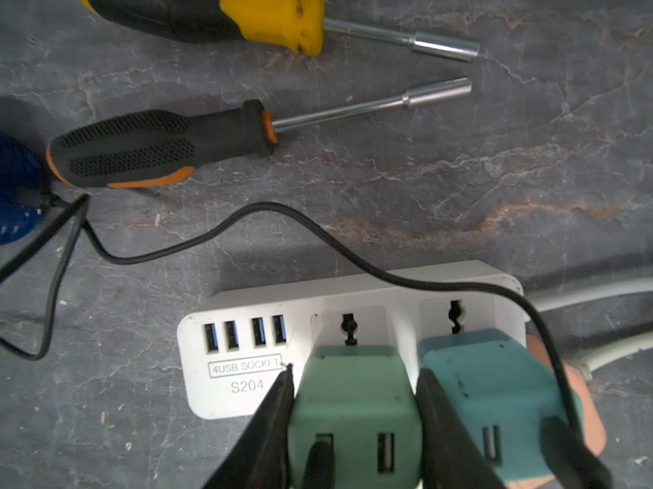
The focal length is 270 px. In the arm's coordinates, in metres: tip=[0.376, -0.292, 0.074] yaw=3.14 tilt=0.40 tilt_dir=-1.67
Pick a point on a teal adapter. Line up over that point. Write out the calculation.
Teal adapter: at (354, 404)
Spot straight below the gripper: (354, 391)
Error right in the picture ≈ 0.000 m
Error up in the picture ≈ 0.006 m (as if seen from straight overhead; perspective puts the point's pixel below the landing spot)
Picture right, in the arm's axes = (cos(yaw), sin(yaw)) = (cos(3.14), sin(3.14)) = (-1.000, 0.002)
Picture up, in the arm's axes = (-sin(yaw), cos(yaw)) = (-0.002, -1.000)
Move = error right * picture right + error up * picture up = 0.000 * (-1.000, 0.002) + 0.006 * (-0.002, -1.000) = (0.000, -0.006) m
Goal = tip + move = (0.376, -0.292) + (0.000, -0.006) = (0.376, -0.298) m
Length of the move = sqrt(0.000^2 + (-0.006)^2) = 0.006 m
Already lined up (within 0.02 m)? 0.006 < 0.02, so yes
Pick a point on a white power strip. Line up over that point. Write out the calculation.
White power strip: at (256, 330)
Spot straight below the gripper: (354, 391)
Error right in the picture ≈ -0.043 m
Error up in the picture ≈ 0.009 m
Picture right, in the arm's axes = (cos(yaw), sin(yaw)) = (cos(3.14), sin(3.14)) = (-1.000, 0.002)
Picture up, in the arm's axes = (-sin(yaw), cos(yaw)) = (-0.002, -1.000)
Move = error right * picture right + error up * picture up = -0.043 * (-1.000, 0.002) + 0.009 * (-0.002, -1.000) = (0.043, -0.009) m
Goal = tip + move = (0.376, -0.292) + (0.043, -0.009) = (0.419, -0.301) m
Length of the move = sqrt(0.043^2 + (-0.009)^2) = 0.044 m
Already lined up (within 0.02 m)? 0.044 >= 0.02, so no
